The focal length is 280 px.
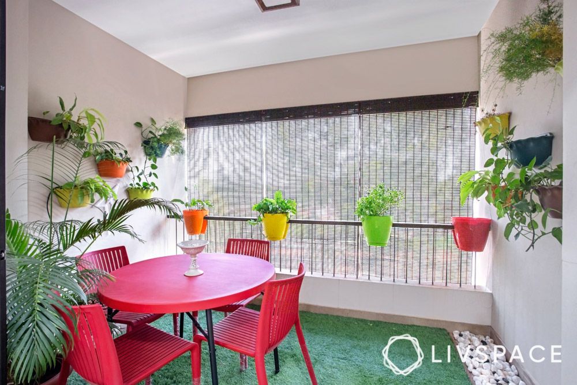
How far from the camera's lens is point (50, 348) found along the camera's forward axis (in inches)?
47.6

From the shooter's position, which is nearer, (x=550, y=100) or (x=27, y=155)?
(x=550, y=100)

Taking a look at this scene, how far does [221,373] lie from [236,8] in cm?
282

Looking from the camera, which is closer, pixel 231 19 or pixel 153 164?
pixel 231 19

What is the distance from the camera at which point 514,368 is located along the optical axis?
203cm

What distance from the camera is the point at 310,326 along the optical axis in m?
2.72

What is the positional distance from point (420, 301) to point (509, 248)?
92cm

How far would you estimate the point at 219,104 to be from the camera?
142 inches

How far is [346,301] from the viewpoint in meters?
2.94

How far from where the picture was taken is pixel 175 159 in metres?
3.63

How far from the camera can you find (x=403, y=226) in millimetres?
2885

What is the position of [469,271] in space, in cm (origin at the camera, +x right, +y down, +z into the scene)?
(178, 77, 281)

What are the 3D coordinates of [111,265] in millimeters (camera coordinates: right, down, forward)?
(-1435, 595, 2309)

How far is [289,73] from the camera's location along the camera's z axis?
3.33m

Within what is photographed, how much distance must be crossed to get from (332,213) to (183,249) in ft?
5.89

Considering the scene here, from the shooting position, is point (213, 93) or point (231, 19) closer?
point (231, 19)

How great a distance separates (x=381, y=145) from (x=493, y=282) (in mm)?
1622

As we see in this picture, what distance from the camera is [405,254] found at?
116 inches

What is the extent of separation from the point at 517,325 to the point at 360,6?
2711mm

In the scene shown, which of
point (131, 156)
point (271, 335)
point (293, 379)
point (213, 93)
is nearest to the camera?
point (271, 335)

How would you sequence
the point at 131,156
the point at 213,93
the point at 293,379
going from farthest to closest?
the point at 213,93
the point at 131,156
the point at 293,379

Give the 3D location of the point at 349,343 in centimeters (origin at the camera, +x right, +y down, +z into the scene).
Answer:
(52, 129, 243)

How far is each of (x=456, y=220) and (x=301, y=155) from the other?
170 cm
